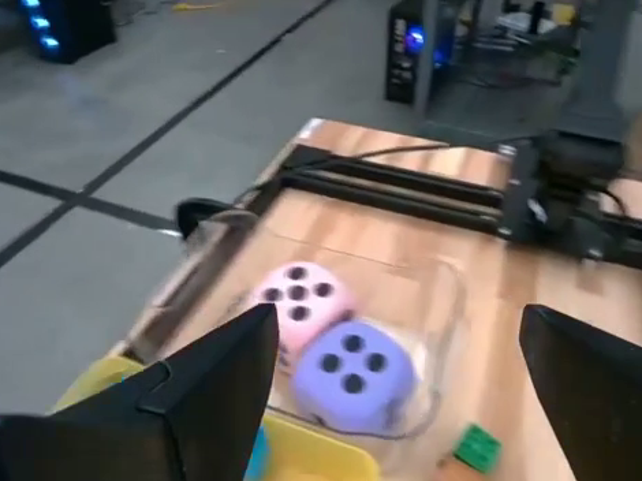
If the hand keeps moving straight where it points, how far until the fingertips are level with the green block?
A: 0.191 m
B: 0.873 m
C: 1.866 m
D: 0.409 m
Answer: A
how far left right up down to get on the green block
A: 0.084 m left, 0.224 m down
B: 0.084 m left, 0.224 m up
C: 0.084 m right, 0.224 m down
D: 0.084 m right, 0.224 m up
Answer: C
